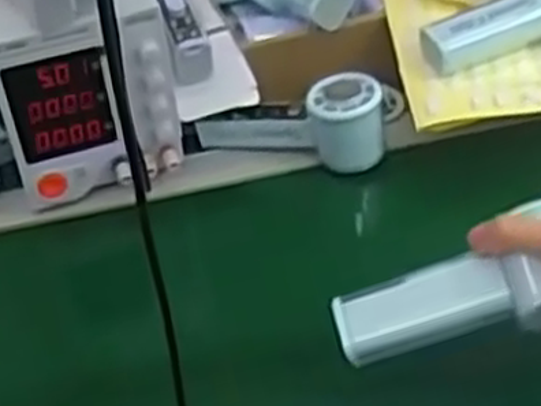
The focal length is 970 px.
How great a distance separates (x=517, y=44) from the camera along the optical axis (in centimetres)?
76.6

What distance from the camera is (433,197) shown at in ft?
2.817

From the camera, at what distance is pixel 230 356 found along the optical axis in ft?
2.798

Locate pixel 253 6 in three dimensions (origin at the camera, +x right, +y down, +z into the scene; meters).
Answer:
(-0.016, -0.183, 0.901)

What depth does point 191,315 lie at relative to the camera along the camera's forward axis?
84.9 cm

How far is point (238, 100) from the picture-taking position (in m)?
0.776

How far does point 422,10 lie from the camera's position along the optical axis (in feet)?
2.638

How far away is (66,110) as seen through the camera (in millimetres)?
707

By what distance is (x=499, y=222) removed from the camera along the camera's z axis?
53.9 cm

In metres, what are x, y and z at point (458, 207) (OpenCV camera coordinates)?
(0.167, 0.004, 0.861)

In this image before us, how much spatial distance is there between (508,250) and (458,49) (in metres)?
0.241

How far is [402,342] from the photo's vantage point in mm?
564

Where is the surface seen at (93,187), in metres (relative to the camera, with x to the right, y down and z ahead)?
(-0.138, -0.012, 0.756)
